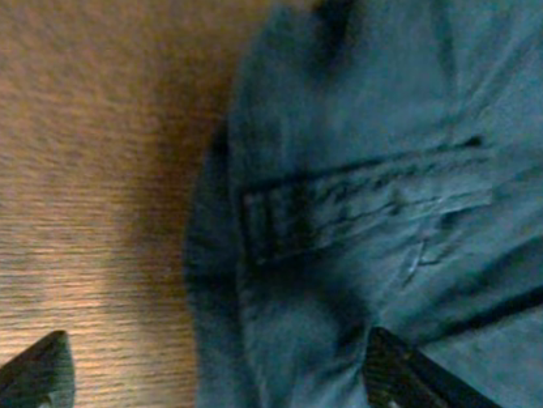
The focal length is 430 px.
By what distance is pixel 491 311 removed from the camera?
0.514 ft

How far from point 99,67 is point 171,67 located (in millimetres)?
18

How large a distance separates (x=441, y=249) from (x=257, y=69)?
8.2 cm

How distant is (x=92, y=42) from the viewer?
9.8 cm

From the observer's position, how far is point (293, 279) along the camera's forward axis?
0.414ft

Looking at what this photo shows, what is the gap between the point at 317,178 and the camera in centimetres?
12.5

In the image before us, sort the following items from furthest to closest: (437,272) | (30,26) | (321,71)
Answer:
(437,272)
(321,71)
(30,26)

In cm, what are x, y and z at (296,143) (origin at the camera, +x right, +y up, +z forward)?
(0.7, 1.7, 12.2)

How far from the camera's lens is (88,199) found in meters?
0.104

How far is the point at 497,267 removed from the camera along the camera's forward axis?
0.154 meters

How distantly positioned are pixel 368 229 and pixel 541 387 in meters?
0.102

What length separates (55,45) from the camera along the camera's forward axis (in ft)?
0.314

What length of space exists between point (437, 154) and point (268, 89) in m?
0.059

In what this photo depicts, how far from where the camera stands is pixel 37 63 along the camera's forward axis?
0.095 meters

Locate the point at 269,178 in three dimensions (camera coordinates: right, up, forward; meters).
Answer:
(-0.001, 0.007, 0.120)

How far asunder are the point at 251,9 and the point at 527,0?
0.091 metres

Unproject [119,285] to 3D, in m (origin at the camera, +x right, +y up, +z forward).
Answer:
(-0.041, -0.022, 0.109)

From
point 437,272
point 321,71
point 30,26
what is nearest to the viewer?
point 30,26

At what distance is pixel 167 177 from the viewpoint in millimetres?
110

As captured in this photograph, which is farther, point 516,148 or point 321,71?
point 516,148

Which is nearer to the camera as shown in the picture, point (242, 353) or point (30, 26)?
point (30, 26)

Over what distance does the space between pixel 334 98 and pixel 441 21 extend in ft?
0.135

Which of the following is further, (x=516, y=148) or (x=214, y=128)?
(x=516, y=148)
